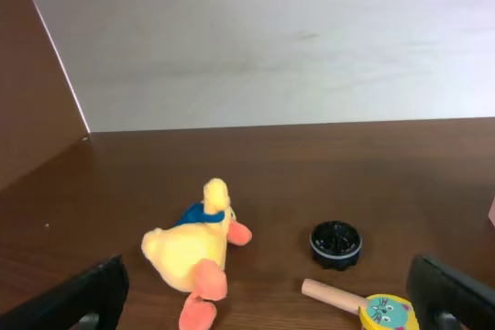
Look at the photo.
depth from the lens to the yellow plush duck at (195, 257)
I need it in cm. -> 26.7 cm
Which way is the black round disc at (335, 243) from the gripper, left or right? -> right
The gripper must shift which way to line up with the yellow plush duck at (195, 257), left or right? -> left
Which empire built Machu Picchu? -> The Inca Empire
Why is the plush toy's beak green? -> The plush toy's beak is actually orange, not green.
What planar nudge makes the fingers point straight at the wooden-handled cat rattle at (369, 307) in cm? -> right by 8.2 cm / down by 13.9 cm
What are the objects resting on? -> They are resting on a dark brown, wood-like surface.
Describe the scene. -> A yellow plush duck with orange feet sits on a dark brown surface, near a round black object and a wooden-handled toy with an animal face on it. A pale wall is behind them, and dark gripper fingers show at the lower corners. A bit of something pink peeks in at the right edge.
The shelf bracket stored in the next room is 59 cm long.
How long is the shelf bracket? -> The shelf bracket is 59 cm long.
